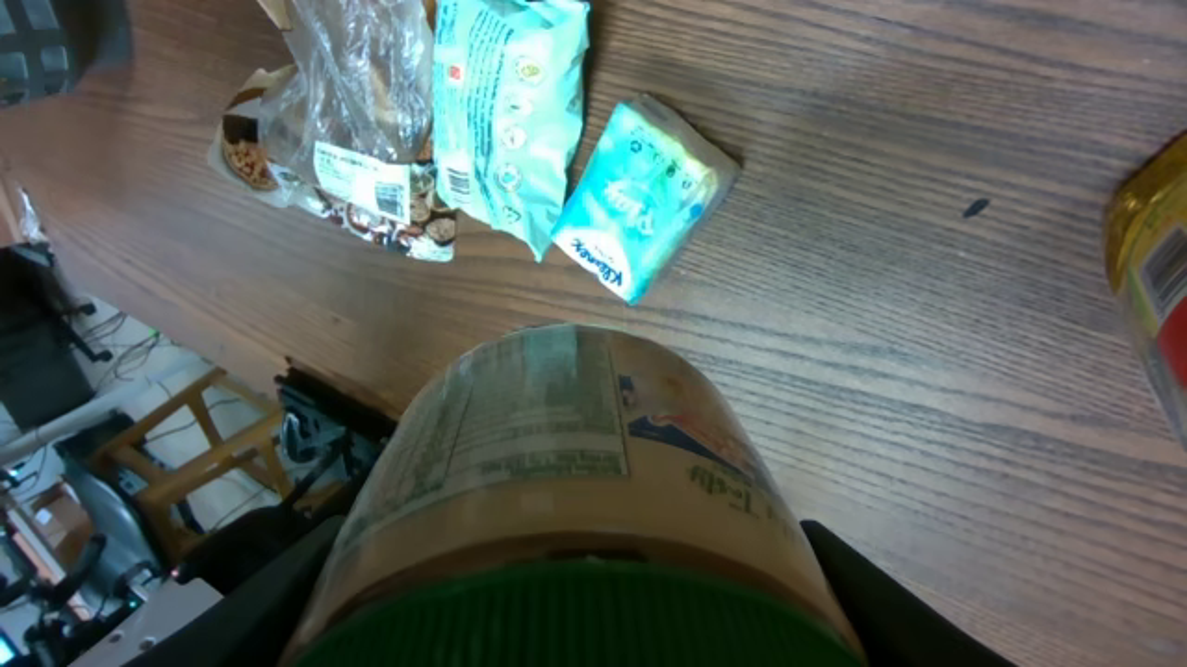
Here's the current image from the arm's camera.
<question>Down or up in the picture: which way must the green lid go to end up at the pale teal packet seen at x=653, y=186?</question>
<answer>up</answer>
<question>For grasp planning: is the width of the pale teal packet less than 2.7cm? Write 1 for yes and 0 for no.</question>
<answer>0</answer>
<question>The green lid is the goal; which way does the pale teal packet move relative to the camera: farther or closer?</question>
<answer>closer</answer>
